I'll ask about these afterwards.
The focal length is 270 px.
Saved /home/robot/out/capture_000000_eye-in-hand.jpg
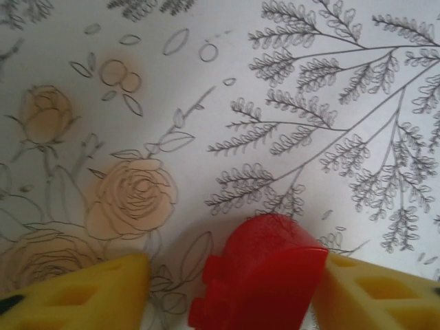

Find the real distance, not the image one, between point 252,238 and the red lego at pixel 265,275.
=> Approximately 1.5cm.
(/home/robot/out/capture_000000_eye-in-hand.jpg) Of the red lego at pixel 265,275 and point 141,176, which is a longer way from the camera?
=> Point 141,176.
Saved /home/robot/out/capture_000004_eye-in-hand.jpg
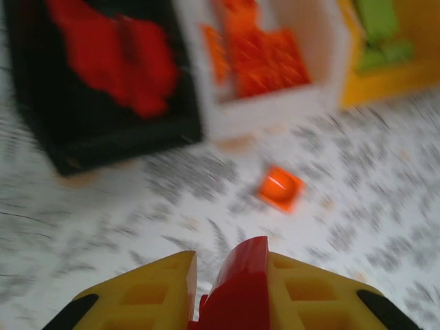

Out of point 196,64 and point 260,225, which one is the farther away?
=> Point 260,225.
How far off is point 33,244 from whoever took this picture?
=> Approximately 22.5cm.
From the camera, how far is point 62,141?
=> Approximately 20.7cm.
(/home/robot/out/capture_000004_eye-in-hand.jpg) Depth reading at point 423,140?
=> Approximately 27.5cm.
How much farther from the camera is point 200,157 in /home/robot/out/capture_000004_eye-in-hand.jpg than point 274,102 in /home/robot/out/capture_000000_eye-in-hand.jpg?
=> 15.9cm.
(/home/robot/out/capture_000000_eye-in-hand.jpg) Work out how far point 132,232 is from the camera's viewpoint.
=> Approximately 9.3cm.
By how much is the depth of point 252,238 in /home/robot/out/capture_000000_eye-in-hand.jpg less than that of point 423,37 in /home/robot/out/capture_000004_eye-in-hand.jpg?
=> 17.5cm.
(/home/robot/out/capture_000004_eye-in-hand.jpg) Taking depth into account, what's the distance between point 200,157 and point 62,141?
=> Approximately 11.4cm.
